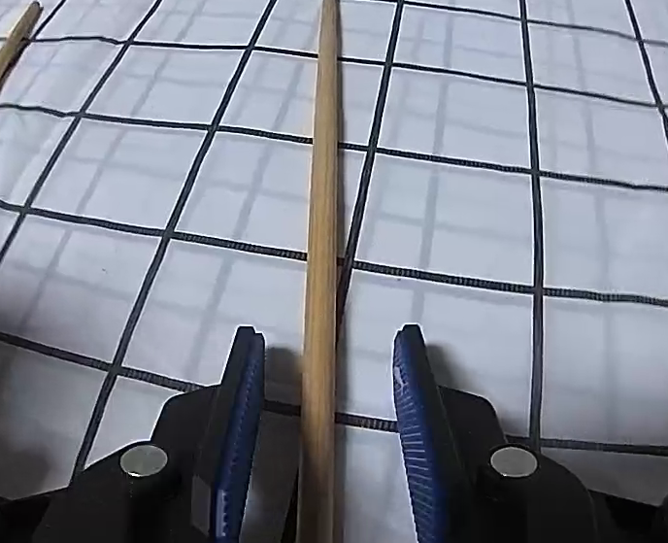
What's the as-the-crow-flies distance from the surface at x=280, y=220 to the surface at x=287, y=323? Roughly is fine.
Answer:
0.03 m
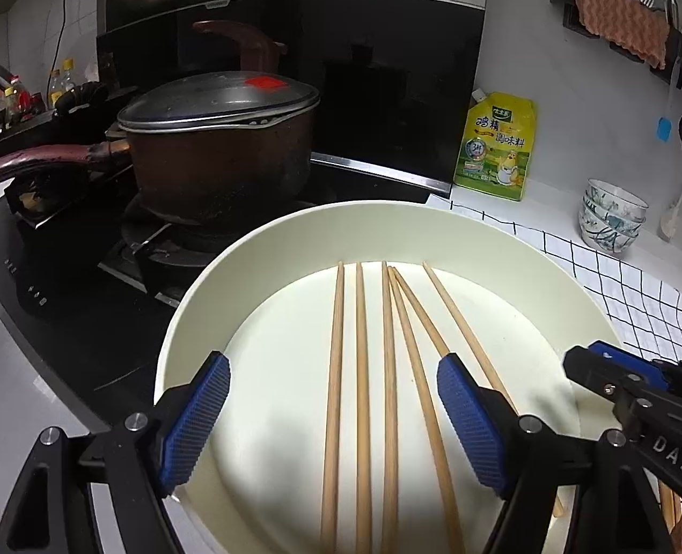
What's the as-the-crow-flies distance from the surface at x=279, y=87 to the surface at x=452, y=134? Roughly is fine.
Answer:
0.31 m
